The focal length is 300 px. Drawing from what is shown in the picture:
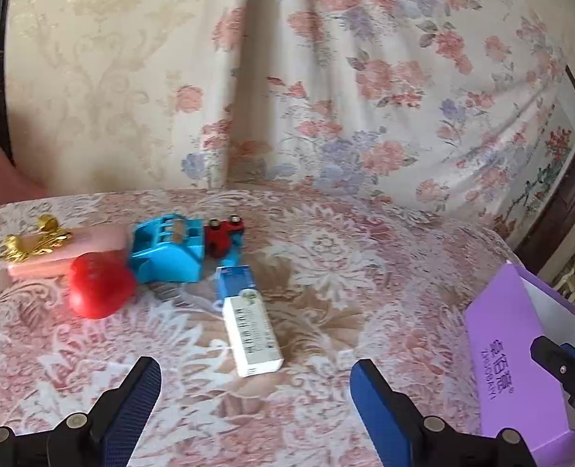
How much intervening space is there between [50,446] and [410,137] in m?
0.852

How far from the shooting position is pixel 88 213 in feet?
1.091

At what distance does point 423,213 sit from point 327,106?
1.029ft

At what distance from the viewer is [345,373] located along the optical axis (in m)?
0.262

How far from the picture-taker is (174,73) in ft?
1.843

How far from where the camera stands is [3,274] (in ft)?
0.718

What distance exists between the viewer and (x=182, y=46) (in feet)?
1.727

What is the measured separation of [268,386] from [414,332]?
0.655ft

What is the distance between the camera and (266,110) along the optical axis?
1.983 ft

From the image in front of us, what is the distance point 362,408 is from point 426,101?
2.564 feet

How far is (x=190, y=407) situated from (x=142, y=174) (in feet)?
2.118

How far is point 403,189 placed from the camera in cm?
84.7

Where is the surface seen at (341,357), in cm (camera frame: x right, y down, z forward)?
(5.7, 12.2, 27.6)

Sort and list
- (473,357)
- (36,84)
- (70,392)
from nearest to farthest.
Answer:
(70,392) → (473,357) → (36,84)

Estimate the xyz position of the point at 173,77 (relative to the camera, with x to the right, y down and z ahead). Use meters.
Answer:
(-0.238, -0.361, 0.567)

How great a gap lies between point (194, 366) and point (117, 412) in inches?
7.07

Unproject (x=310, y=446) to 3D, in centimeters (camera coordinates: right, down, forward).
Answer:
(2.4, 17.1, 19.8)

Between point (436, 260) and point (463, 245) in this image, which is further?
point (463, 245)

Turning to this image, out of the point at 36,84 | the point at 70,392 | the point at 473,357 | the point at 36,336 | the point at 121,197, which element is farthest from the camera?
the point at 36,84

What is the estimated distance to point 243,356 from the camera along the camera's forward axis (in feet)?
0.739

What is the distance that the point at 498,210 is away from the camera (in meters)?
1.150

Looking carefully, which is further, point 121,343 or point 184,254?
point 184,254

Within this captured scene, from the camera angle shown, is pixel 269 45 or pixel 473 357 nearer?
pixel 473 357
